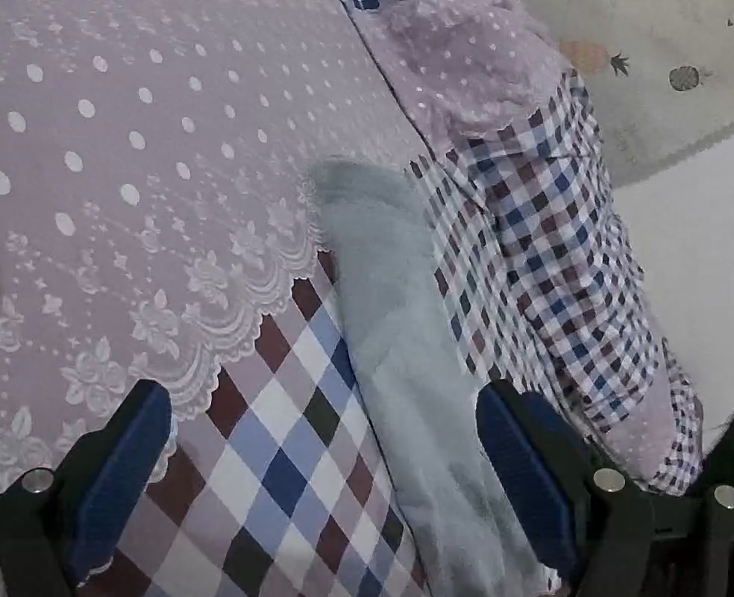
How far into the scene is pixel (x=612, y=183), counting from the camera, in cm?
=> roughly 107.7 cm
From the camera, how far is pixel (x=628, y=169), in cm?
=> roughly 104.7 cm
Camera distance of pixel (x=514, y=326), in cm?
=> roughly 69.0 cm
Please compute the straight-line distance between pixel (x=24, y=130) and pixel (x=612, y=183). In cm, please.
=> roughly 126.4 cm
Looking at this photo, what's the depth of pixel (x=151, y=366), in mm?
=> roughly 152 mm
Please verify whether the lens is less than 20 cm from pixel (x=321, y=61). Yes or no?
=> no
